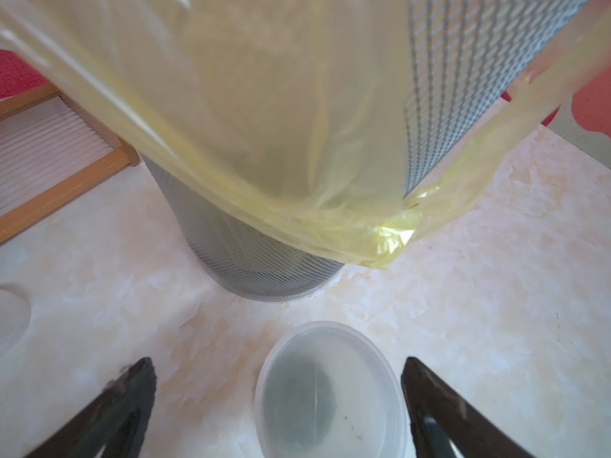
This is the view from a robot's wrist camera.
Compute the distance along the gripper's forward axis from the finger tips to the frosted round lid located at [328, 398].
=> Estimated 67 millimetres.
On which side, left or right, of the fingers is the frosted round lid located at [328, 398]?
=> My answer: right.
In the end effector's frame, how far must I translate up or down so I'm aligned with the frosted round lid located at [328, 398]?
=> It's 130 millimetres down.
